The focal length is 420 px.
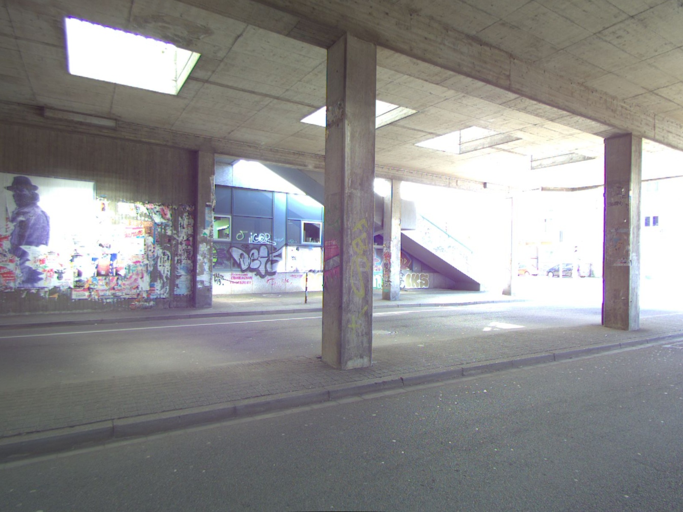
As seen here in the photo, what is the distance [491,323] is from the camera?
9876 millimetres

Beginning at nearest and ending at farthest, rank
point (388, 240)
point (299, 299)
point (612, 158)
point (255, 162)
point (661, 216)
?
1. point (612, 158)
2. point (299, 299)
3. point (388, 240)
4. point (255, 162)
5. point (661, 216)

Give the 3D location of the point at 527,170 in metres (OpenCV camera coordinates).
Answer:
(7.20, -3.19, 16.29)

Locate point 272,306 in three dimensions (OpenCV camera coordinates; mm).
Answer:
(-2059, 1435, 12428)

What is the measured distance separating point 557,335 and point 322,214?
5.16m

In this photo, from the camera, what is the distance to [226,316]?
1087cm

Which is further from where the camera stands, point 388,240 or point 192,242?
point 388,240

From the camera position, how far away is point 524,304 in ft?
48.0

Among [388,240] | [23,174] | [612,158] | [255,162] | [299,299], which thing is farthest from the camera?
[255,162]

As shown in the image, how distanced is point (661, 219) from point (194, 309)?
156ft

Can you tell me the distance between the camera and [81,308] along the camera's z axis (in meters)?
10.9

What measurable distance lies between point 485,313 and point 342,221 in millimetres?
7858

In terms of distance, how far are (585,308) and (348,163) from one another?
11.4 m

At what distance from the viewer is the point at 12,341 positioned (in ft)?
23.7

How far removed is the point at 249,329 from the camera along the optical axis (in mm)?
8618

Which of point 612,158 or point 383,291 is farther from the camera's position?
point 383,291

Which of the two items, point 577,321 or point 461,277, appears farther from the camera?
point 461,277

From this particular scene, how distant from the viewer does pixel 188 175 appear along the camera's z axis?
1228 centimetres

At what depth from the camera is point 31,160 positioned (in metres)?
10.3

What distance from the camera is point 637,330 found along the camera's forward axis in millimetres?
8478

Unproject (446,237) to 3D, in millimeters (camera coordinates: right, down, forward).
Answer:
(5000, -856, 19960)

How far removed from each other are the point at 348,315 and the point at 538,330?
15.4ft

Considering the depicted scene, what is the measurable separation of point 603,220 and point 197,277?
34.4 feet
